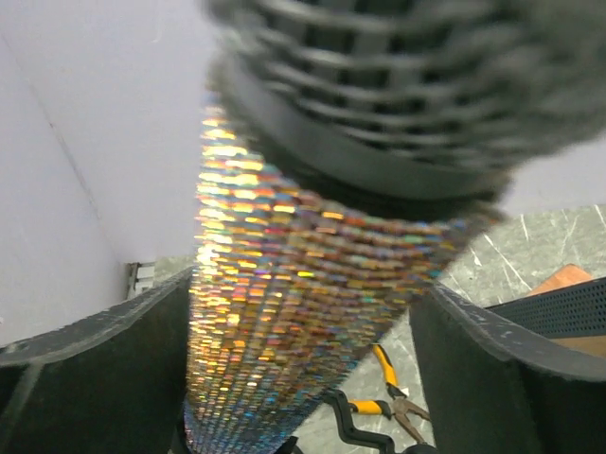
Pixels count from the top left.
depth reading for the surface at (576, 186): 68.1 cm
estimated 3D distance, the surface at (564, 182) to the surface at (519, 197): 8.0 cm
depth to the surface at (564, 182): 67.0 cm
